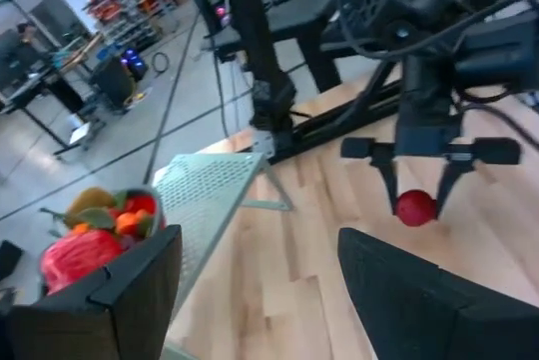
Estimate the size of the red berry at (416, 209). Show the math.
True size ≈ 4.6 cm
Edge pixels: (416, 190), (416, 226)
Size in the image = 226 − 190 = 36 px
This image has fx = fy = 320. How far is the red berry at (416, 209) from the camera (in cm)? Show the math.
Distance from the camera = focal length × true size ÷ size in the image = 320 × 4.6 ÷ 36 = 40.9 cm
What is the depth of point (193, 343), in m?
0.502
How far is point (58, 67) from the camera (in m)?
3.881
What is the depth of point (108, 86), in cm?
431.7
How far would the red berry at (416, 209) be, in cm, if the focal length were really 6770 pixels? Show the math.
Distance from the camera = focal length × true size ÷ size in the image = 6770 × 4.6 ÷ 36 = 865.1 cm
